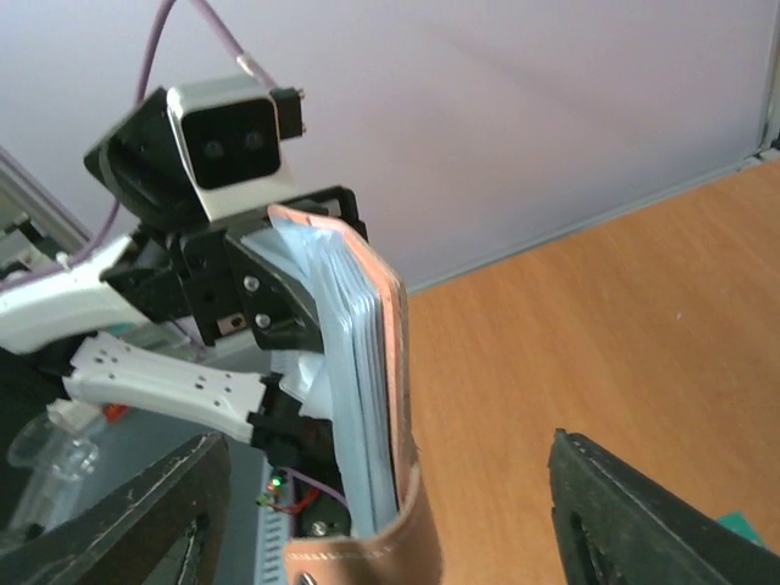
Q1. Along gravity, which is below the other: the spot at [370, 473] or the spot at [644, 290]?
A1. The spot at [644, 290] is lower.

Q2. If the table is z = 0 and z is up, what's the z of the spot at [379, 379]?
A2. Its height is 43.8 centimeters.

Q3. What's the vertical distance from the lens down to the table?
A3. It's 52.1 centimeters up.

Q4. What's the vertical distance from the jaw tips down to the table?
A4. I'd estimate 43.7 centimeters.

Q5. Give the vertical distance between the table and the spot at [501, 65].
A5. It's 25.9 centimeters up.

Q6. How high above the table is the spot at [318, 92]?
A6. Its height is 32.2 centimeters.

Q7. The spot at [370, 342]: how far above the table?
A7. Its height is 44.3 centimeters.

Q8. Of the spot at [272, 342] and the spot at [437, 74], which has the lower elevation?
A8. The spot at [437, 74] is lower.

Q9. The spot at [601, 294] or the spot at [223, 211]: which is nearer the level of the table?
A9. It's the spot at [601, 294].

